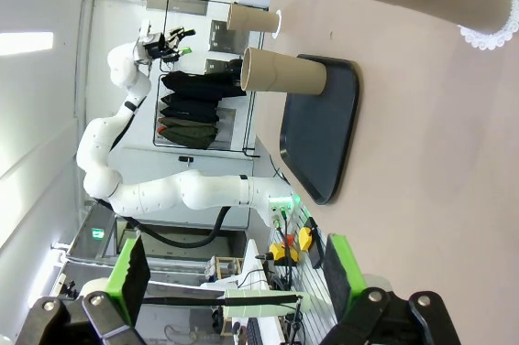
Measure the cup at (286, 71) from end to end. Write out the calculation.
True size ≈ 17.0 cm
Edges: (242, 68), (326, 75)
Size in the image = √((326 − 242)² + (75 − 68)²) = 84 px
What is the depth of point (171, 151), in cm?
453.8
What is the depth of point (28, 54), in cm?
253.9
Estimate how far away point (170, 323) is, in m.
4.104
